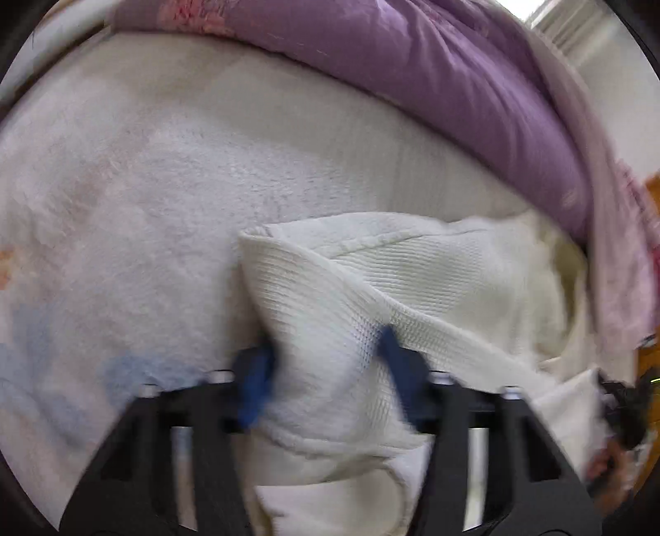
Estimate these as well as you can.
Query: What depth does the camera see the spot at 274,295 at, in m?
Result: Around 0.101 m.
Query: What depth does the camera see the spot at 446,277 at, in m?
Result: Around 0.136 m.
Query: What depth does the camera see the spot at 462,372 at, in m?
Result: Around 0.123 m.
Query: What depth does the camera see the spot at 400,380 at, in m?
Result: Around 0.082 m.
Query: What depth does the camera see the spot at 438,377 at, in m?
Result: Around 0.077 m.
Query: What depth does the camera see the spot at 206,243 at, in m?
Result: Around 0.131 m.
